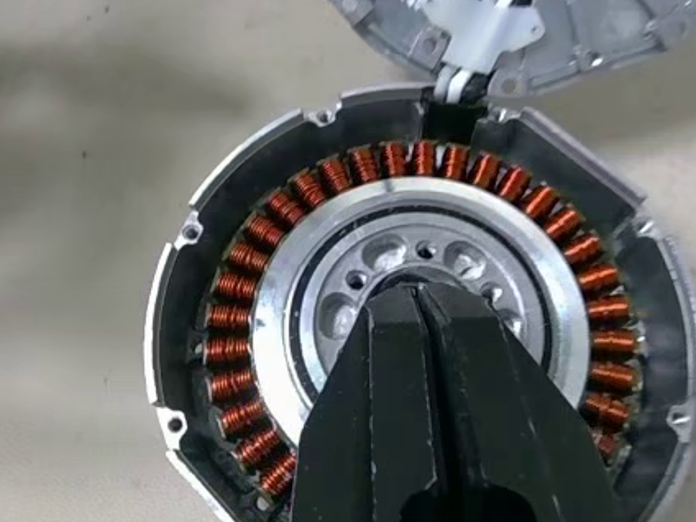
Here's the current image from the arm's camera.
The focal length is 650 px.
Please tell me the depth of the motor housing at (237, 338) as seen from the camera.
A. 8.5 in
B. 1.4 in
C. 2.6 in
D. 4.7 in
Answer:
D
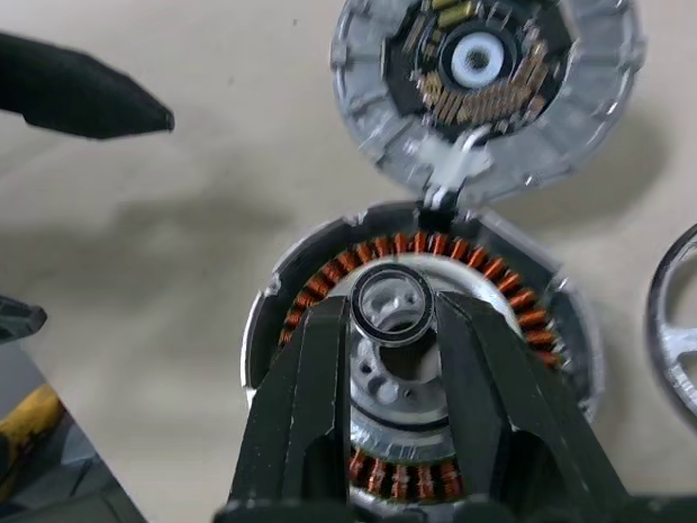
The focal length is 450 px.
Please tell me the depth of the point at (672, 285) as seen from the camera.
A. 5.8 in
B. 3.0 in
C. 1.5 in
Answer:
A
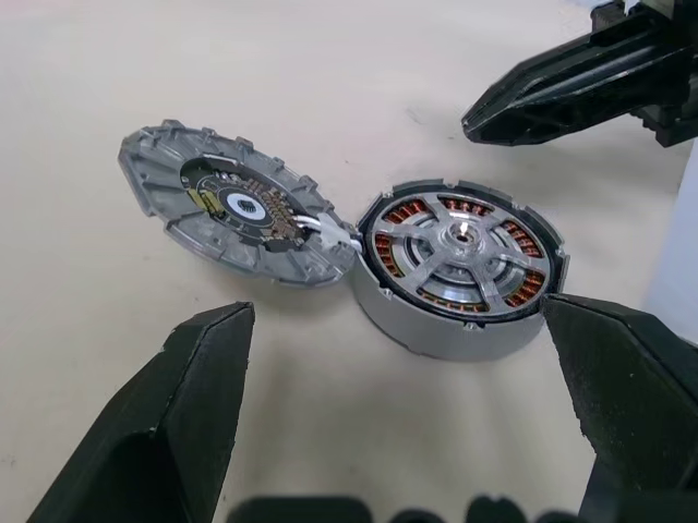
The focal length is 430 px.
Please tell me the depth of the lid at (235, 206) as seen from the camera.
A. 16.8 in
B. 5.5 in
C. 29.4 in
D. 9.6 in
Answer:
B
